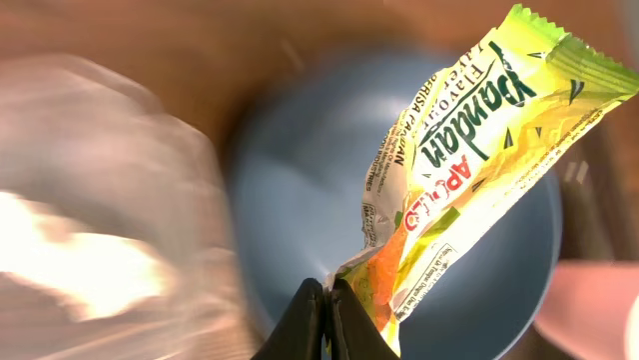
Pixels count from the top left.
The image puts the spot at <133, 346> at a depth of 0.21 meters.
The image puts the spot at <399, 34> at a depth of 0.26 meters.
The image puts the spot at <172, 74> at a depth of 0.24 meters.
